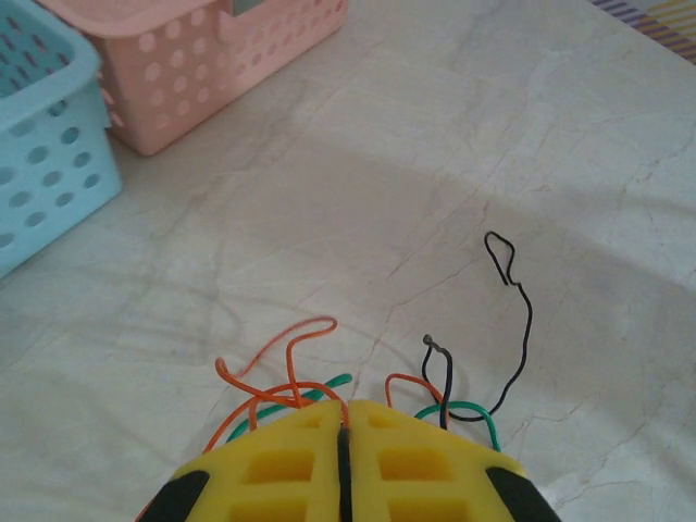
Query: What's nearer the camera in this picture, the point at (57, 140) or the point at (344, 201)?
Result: The point at (57, 140) is the nearer one.
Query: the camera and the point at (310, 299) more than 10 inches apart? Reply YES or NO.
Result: NO
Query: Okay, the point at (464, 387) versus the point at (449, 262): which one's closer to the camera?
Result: It looks like the point at (464, 387) is nearer.
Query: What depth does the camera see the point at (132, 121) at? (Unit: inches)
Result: Roughly 8.3 inches from the viewpoint.
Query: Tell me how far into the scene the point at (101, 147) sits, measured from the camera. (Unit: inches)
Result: Approximately 7.6 inches.
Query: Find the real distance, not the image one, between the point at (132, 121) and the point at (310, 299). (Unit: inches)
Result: It's about 4.9 inches.
